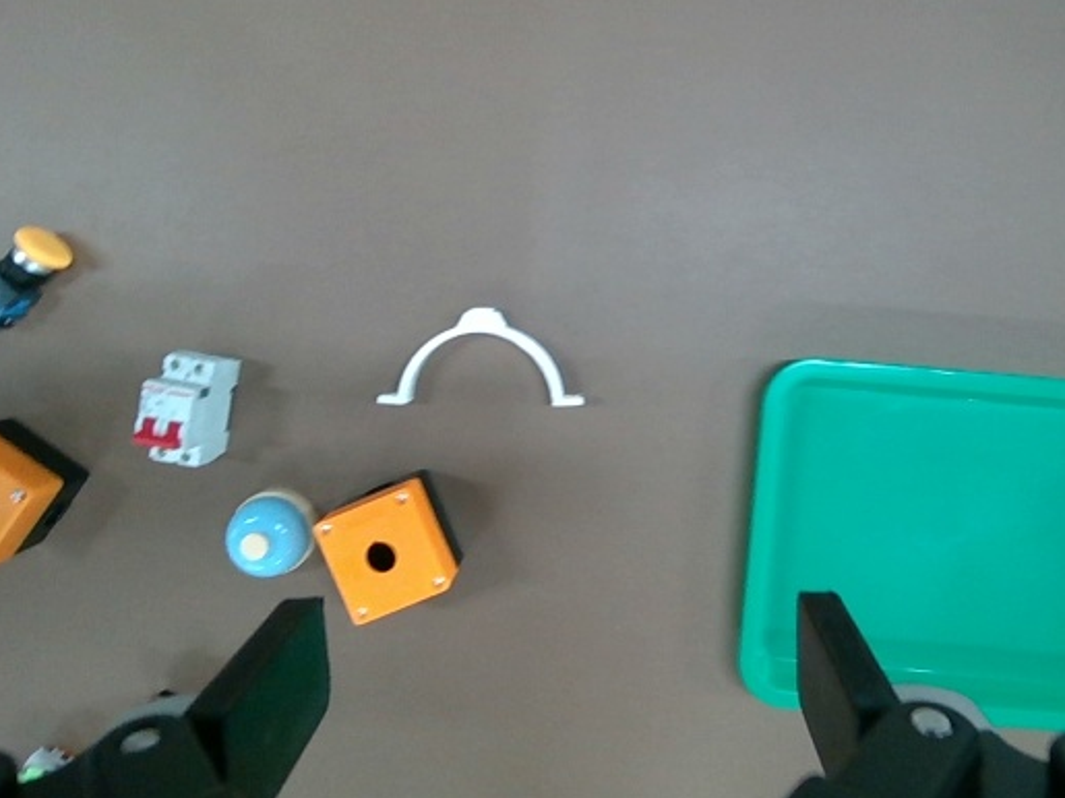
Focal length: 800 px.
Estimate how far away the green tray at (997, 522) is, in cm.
62.3
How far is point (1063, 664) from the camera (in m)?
0.62
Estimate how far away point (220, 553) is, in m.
0.62
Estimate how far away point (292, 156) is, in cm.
60.6
